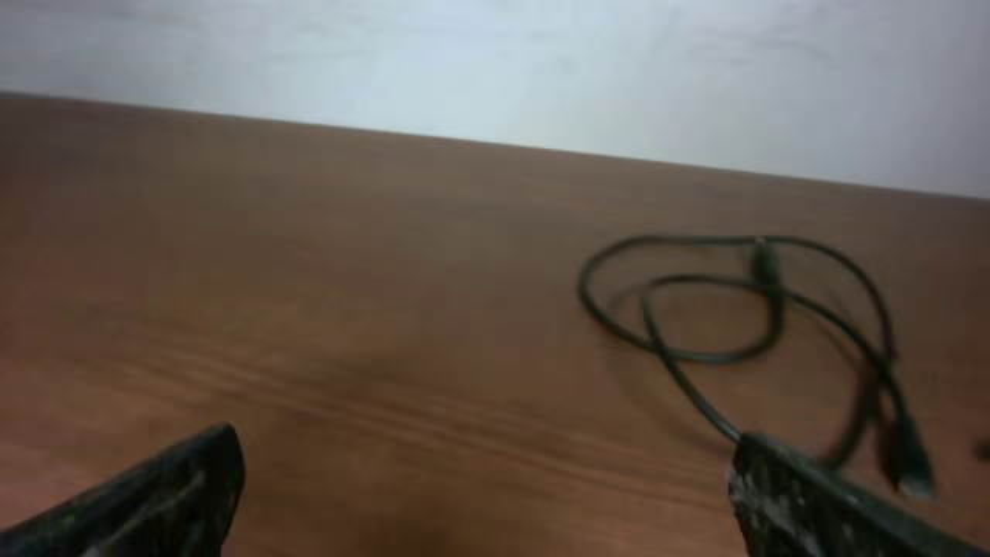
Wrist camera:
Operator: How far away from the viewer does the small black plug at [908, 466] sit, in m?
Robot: Approx. 0.252 m
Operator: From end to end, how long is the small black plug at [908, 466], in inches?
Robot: Approx. 1.5 in
